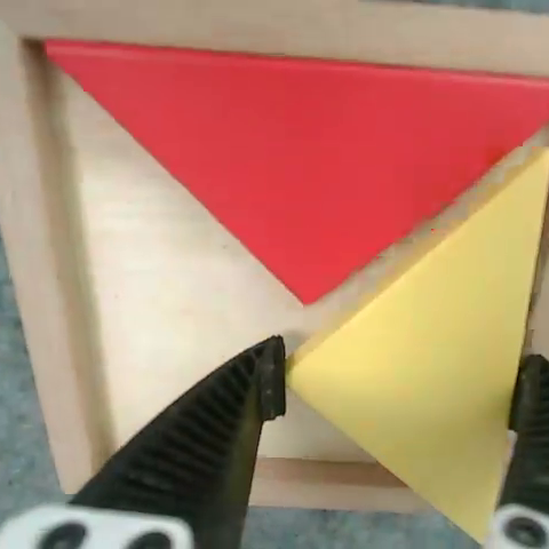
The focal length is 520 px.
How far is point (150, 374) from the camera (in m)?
0.14
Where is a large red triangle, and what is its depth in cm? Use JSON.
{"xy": [310, 149], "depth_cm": 10.8}
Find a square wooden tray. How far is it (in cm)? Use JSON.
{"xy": [23, 286], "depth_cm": 11.6}
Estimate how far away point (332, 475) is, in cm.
15.0
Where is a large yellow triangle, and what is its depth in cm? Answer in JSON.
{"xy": [436, 343], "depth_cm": 11.9}
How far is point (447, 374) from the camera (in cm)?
12.2
